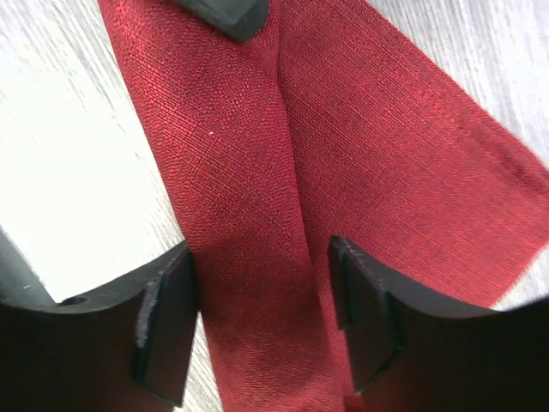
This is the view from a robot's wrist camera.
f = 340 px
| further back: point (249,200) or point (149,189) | Point (149,189). |
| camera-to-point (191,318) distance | 12 centimetres. |
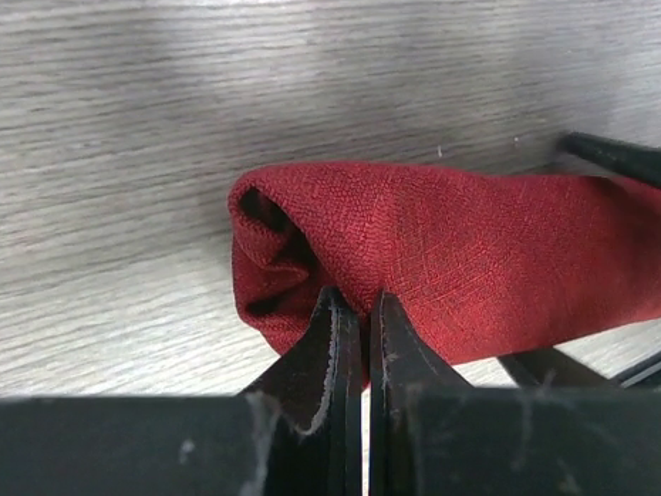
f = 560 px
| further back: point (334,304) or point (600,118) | Point (600,118). |
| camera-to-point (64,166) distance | 13 centimetres. |
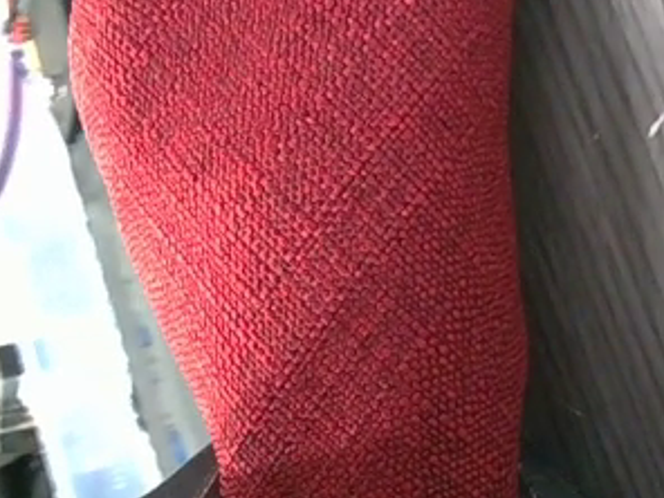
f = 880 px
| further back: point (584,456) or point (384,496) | Point (584,456). |
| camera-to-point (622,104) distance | 11 centimetres. |
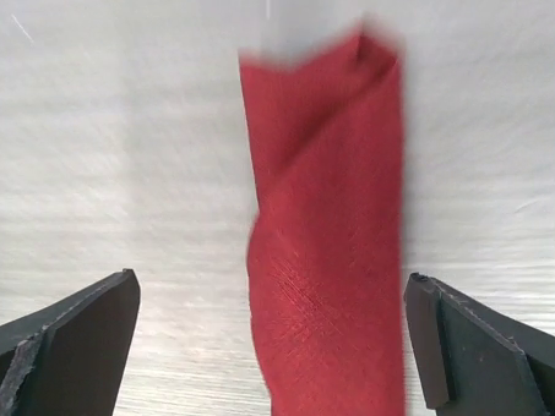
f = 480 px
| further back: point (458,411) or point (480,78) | Point (480,78). |
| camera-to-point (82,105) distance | 28 centimetres. |
